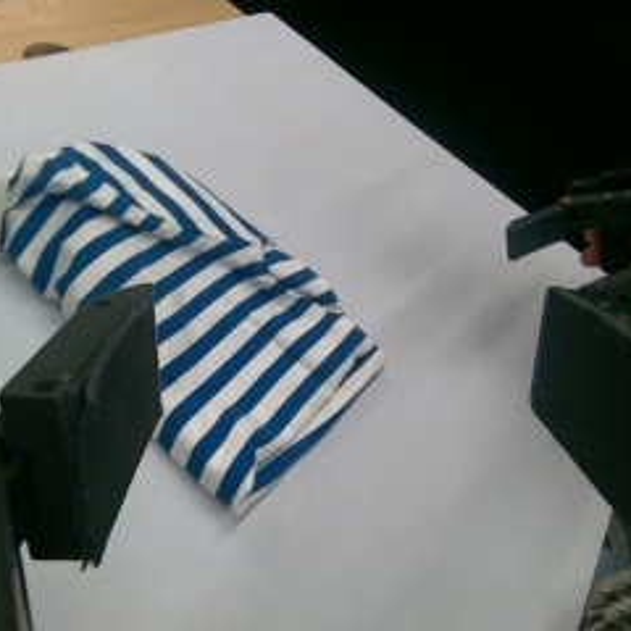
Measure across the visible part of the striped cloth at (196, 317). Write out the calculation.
True span ~ 20.5 cm
Edges: (31, 152), (317, 438)
Span in the image = sqrt((317 - 31)**2 + (438 - 152)**2) = 404 px
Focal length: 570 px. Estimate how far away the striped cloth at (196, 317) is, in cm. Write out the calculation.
Depth = focal length * true span / span in the image = 570 * 20.5 / 404 = 28.9 cm
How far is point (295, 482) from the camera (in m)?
0.289
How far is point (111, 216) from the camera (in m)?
0.303
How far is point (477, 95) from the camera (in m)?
0.789
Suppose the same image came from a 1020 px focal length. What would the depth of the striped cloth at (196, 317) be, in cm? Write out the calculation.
Depth = focal length * true span / span in the image = 1020 * 20.5 / 404 = 51.8 cm
